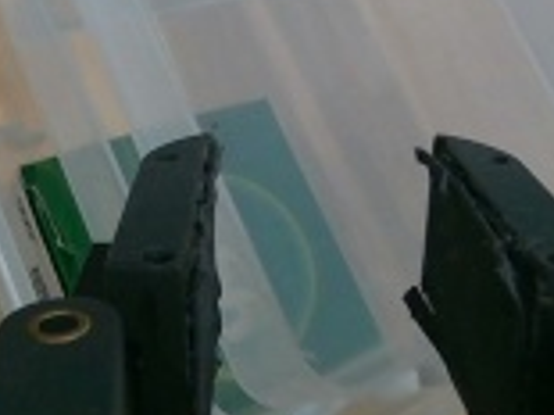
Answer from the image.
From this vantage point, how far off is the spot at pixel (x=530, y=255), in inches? Around 3 in.
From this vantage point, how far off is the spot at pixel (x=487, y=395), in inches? Around 3 in.
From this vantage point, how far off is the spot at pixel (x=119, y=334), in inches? Around 3 in.
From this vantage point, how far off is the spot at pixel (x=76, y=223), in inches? Around 8 in.
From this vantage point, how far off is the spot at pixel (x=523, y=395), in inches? Around 3 in.
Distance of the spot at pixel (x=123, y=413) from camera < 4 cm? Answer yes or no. No.
